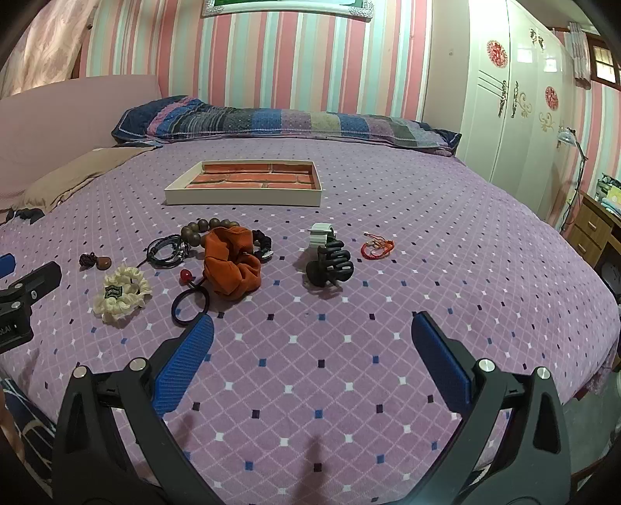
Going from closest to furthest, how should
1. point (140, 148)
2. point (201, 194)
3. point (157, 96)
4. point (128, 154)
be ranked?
point (201, 194) → point (128, 154) → point (140, 148) → point (157, 96)

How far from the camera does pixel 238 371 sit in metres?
0.190

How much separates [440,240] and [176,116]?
1547 millimetres

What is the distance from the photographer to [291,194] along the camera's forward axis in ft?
1.491

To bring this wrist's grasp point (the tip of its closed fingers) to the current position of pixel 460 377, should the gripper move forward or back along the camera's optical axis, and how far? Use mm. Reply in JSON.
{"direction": "back", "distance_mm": 69}

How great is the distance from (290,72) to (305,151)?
1159 mm

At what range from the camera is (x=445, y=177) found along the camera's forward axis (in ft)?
2.677

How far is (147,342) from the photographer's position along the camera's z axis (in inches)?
7.66

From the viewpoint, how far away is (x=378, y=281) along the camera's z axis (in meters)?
0.294

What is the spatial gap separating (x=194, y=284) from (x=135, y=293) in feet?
0.262

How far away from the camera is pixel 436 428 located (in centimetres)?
14.8

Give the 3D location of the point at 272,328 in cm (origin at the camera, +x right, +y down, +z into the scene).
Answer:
(-3.7, 8.1, 22.7)

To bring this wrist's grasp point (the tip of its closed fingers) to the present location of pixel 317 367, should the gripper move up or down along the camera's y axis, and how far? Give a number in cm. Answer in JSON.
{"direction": "down", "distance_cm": 7.4}

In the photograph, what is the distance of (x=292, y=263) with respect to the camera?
314 mm

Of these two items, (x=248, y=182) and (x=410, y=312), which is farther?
(x=248, y=182)

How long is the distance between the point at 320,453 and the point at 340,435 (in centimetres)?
2.3

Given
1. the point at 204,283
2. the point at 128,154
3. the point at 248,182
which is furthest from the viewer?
the point at 128,154

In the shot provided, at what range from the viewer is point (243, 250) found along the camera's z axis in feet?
0.837

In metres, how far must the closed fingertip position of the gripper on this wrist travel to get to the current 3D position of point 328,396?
0.108

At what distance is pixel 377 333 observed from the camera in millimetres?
230

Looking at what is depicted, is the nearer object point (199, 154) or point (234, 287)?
point (234, 287)

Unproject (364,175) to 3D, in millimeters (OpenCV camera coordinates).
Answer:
(165, -218, 695)

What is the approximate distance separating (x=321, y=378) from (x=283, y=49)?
2.033 meters

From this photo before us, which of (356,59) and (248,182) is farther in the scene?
(356,59)

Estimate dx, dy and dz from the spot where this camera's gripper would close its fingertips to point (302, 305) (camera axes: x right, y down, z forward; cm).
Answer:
(-0.9, 2.6, 12.5)

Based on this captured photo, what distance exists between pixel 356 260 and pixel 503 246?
37.1 cm

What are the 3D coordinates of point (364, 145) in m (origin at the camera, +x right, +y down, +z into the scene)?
(0.289, -0.539, 1.175)
